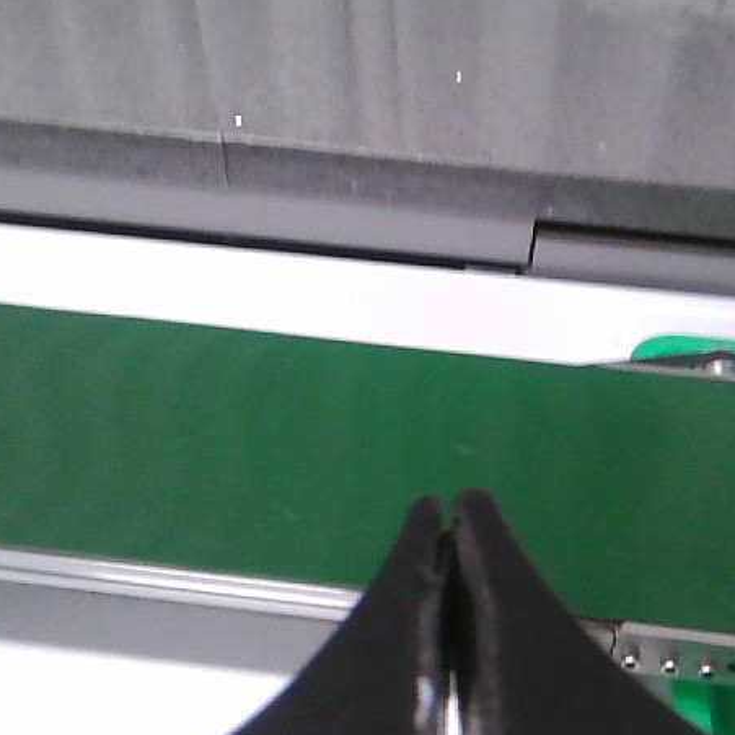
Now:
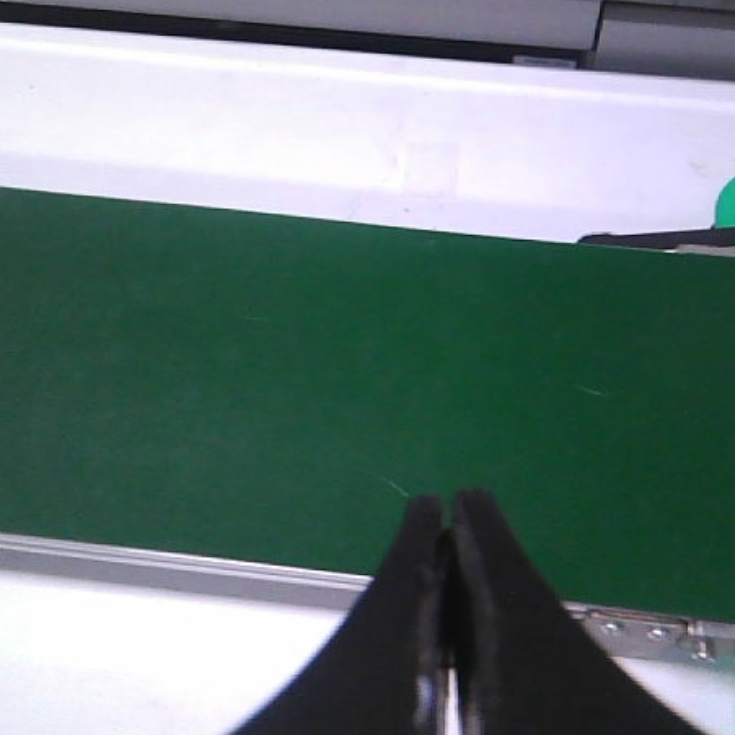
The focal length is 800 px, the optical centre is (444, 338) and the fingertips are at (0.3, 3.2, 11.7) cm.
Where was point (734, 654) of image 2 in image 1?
[657, 660]
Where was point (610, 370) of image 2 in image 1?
[546, 443]
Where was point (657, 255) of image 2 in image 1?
[582, 367]
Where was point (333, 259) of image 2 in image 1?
[305, 361]
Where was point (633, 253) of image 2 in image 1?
[563, 366]
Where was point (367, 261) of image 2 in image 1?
[334, 363]
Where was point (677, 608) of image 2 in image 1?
[608, 612]
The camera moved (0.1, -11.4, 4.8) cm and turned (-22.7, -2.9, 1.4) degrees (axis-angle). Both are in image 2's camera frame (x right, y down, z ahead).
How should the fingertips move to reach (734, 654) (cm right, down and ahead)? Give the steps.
Same point in image 1: (657, 660)
Lens distortion: small
Without the rotation = (657, 660) rotated by (22.7, 2.9, -1.4) degrees = (688, 324)
Parallax in y = 324 - 654 = -330 px
Pixels from centre = 324 - 338 = -14 px
Depth = (focal length * move down - pixels from centre * move ahead) / parallax = (800 * (-11.4) - (-14) * 4.8) / (-330) = (-9120 - (-67.2)) / (-330) = -9052.8 / (-330) = 27.4 cm
Right of the camera: about 9.8 cm
Down from the camera: about 10.7 cm
Offset = (right, down, depth) - fingertips = (9.8, 10.7, 27.4) - (0.3, 3.2, 11.7) = (9.5, 7.5, 15.7) cm
Would closing now pinch that exact spot? no
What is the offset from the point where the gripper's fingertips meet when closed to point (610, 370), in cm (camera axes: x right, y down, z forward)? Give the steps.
Same point in image 1: (546, 443)
Lens distortion: small
Without the rotation = (546, 443) rotated by (22.7, 2.9, -1.4) degrees = (590, 117)
Parallax in y = 117 - 370 = -253 px
Pixels from centre = 117 - 338 = -221 px
Depth = (focal length * move down - pixels from centre * move ahead) / parallax = (800 * (-11.4) - (-221) * 4.8) / (-253) = (-9120 - (-1060.8)) / (-253) = -8059.2 / (-253) = 31.9 cm
Right of the camera = (x - centre x) * depth / focal length = (610 - 444) * 31.9 / 800 = 6.6 cm
Down from the camera = (y - centre y) * depth / focal length = (370 - 338) * 31.9 / 800 = 1.3 cm
Offset = (right, down, depth) - fingertips = (6.6, 1.3, 31.9) - (0.3, 3.2, 11.7) = (6.3, -1.9, 20.2) cm
Would closing now pinch that exact spot? no
